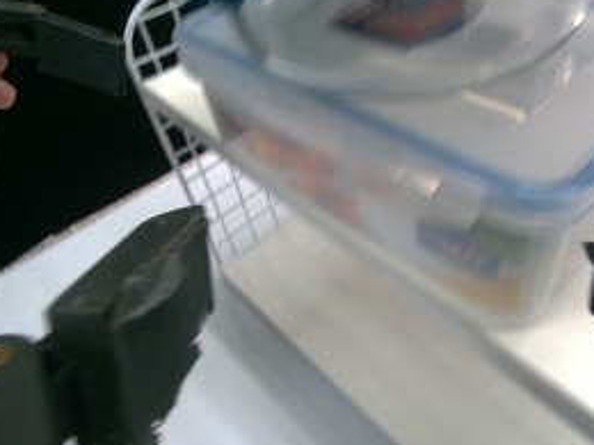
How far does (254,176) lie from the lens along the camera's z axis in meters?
0.257

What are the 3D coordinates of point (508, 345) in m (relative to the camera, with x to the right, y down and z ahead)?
(0.070, 0.041, 0.158)

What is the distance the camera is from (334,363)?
0.377 m

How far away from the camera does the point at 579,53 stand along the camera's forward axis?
0.566 feet

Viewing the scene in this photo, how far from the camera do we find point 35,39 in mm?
226

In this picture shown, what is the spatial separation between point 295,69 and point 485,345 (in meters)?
0.125

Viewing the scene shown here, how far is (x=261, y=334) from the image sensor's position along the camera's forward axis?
1.396 ft

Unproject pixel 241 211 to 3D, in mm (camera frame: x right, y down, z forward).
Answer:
(-56, -12, 530)

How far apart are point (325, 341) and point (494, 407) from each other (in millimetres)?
133

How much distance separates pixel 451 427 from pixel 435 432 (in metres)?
0.011

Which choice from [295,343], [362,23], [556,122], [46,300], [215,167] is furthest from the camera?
[215,167]

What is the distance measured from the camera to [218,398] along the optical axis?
394 millimetres

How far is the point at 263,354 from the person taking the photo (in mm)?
411

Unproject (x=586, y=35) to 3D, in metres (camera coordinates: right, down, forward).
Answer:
(0.114, -0.074, 0.181)

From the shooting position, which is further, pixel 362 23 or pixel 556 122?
pixel 362 23

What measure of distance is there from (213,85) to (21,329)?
36.5cm

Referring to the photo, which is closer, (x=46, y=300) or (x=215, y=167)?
(x=46, y=300)

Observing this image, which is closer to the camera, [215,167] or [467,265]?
[467,265]

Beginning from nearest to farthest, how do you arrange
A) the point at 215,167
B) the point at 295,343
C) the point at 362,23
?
the point at 362,23
the point at 295,343
the point at 215,167

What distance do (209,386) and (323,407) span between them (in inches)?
3.66

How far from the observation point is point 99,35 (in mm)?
227

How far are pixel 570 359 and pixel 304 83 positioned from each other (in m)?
0.133

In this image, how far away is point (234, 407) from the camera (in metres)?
0.386
